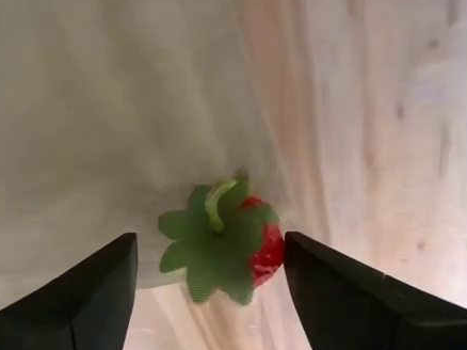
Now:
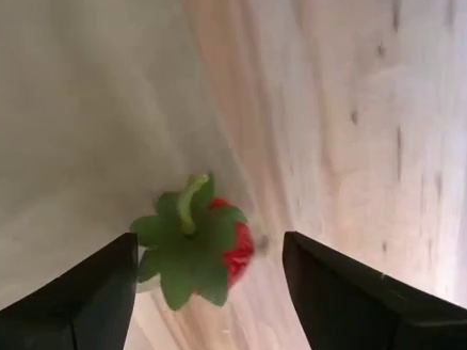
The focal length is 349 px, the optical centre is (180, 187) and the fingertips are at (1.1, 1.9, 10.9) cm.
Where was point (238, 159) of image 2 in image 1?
[278, 154]
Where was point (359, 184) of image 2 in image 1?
[401, 180]
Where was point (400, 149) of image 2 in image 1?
[445, 146]
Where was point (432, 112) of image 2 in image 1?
out of view
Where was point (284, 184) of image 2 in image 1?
[323, 179]
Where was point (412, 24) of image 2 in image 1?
[465, 18]
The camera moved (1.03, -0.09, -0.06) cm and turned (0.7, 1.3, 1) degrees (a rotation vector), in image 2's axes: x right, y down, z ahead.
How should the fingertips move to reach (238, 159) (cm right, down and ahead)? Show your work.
In image 1: (278, 154)
Lens distortion: small
With the camera's turn undone = (278, 154) rotated by (-0.7, -1.3, -1) degrees = (269, 157)
Shift in x = 269 - 238 = 31 px
Pixels from centre = 269 - 180 = 89 px
Depth = (focal length · move right - pixels from centre · move ahead) / shift = (349 · 1.03 - 89 · (-0.06)) / 31 = (359.47 - (-5.34)) / 31 = 364.81 / 31 = 11.8 cm
Right of the camera = (x - centre x) · depth / focal length = (238 - 180) · 11.8 / 349 = 2.0 cm
Down from the camera = (y - centre y) · depth / focal length = (159 - 187) · 11.8 / 349 = -0.9 cm
From the fingertips = (right, down, depth) - fingertips = (2.0, -0.9, 11.8) - (1.1, 1.9, 10.9) = (0.9, -2.8, 0.9) cm
Between the fingers? no
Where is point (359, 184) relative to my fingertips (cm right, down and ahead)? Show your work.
In image 1: (401, 180)
Lens distortion: small
With the camera's turn undone = (401, 180) rotated by (-0.7, -1.3, -1) degrees = (390, 181)
Shift in x = 390 - 359 = 31 px
Pixels from centre = 390 - 180 = 210 px
Depth = (focal length · move right - pixels from centre · move ahead) / shift = (349 · 1.03 - 210 · (-0.06)) / 31 = (359.47 - (-12.6)) / 31 = 372.07 / 31 = 12.0 cm
Right of the camera = (x - centre x) · depth / focal length = (359 - 180) · 12.0 / 349 = 6.2 cm
Down from the camera = (y - centre y) · depth / focal length = (184 - 187) · 12.0 / 349 = -0.1 cm
From the fingertips = (right, down, depth) - fingertips = (6.2, -0.1, 12.0) - (1.1, 1.9, 10.9) = (5.1, -2.0, 1.1) cm
Between the fingers? no
